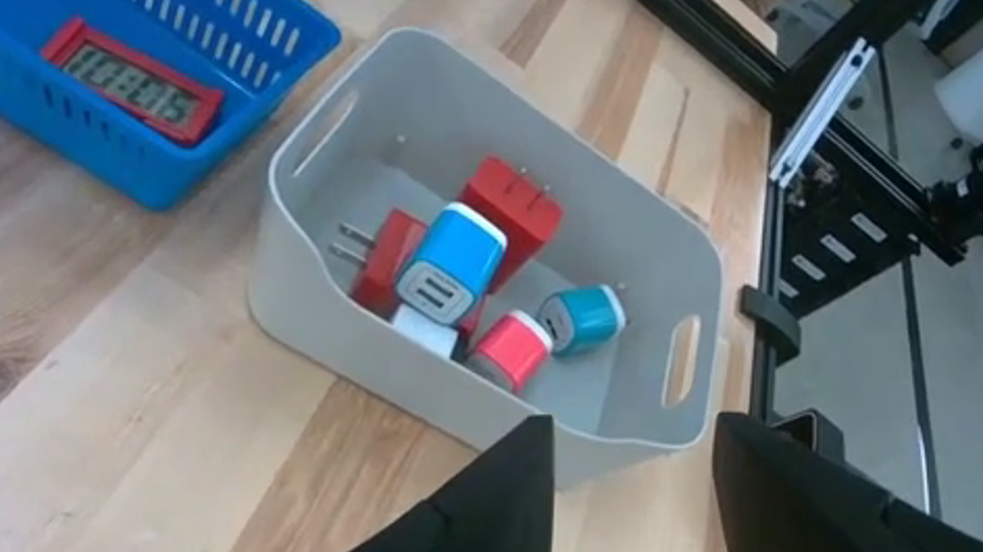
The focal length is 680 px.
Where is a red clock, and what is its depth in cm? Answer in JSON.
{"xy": [175, 103], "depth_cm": 29.5}
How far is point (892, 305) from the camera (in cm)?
266.8
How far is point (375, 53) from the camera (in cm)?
28.6
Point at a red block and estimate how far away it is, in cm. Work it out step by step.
Pixel: (500, 194)
Opposite edges: (464, 189), (532, 257)
Size in pixels = √((532 − 464)² + (257 − 189)²) = 96 px
Physical size ≈ 4.5 cm
Distance = focal length × physical size ÷ size in pixels = 680 × 4.5 ÷ 96 = 31.9 cm
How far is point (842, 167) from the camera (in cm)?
71.7
